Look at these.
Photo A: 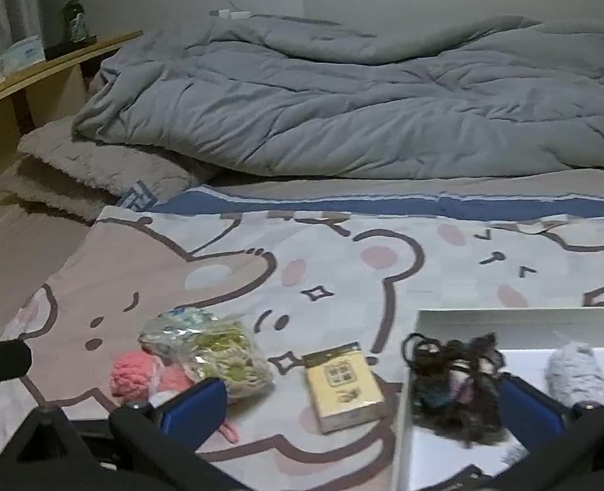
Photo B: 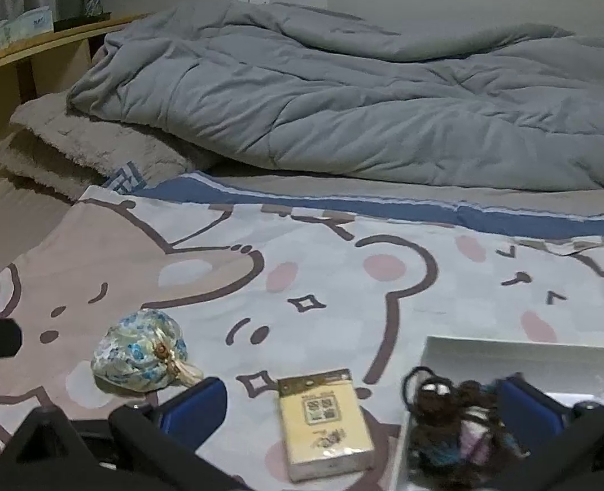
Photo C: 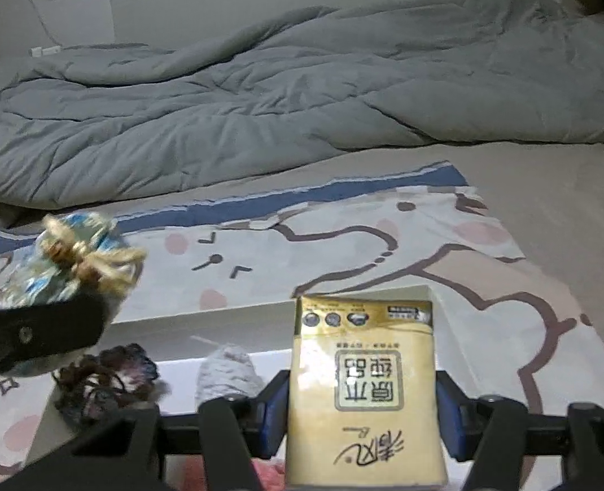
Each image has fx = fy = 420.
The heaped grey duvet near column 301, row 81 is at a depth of 74.0 centimetres.
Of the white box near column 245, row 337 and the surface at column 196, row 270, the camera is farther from the surface at column 196, row 270.
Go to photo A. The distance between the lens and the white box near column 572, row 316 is 32.3 centimetres.
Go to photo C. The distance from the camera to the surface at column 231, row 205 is 61.1 centimetres.
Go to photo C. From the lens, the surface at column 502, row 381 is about 28.2 centimetres away.
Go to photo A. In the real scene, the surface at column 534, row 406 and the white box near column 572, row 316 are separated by 29.7 centimetres, point to point.
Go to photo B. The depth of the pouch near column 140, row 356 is 31.6 centimetres.
